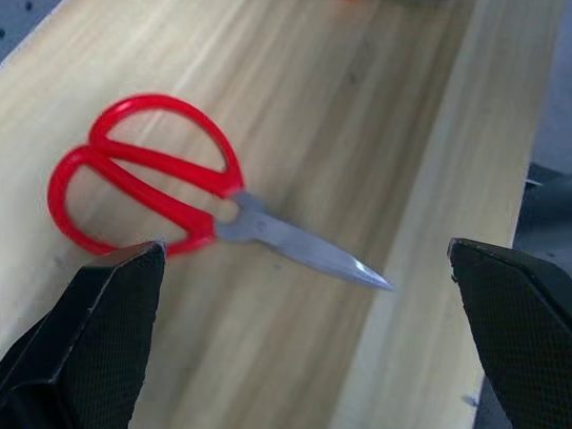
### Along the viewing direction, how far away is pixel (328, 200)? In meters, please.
0.218 meters

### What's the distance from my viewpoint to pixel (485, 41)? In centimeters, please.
27.3 centimeters

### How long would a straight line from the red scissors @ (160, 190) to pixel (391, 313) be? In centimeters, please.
12.5 centimeters

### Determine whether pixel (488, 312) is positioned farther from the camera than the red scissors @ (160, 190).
nope

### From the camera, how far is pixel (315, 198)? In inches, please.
8.6 inches

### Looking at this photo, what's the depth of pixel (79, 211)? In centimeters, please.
19.6 centimeters

